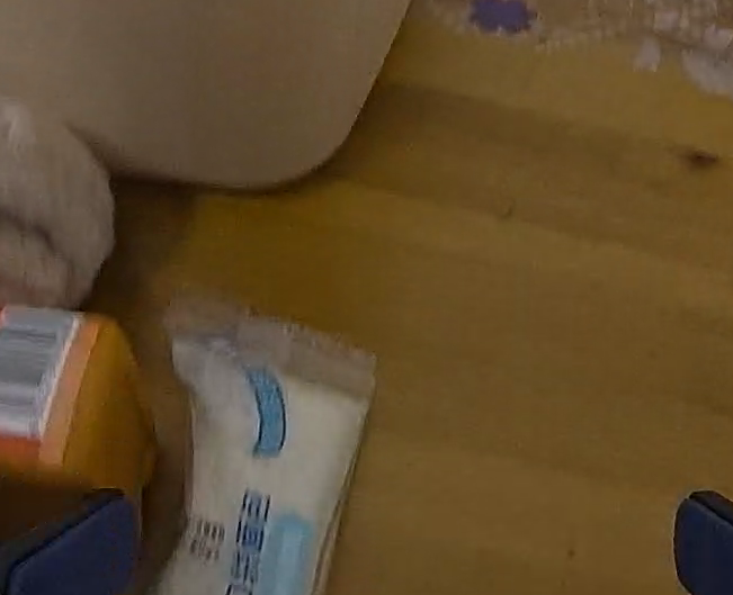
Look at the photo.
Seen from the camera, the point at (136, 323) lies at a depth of 21.7 centimetres.
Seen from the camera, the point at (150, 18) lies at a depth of 17.6 centimetres.
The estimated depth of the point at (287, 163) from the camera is 22.6 centimetres.
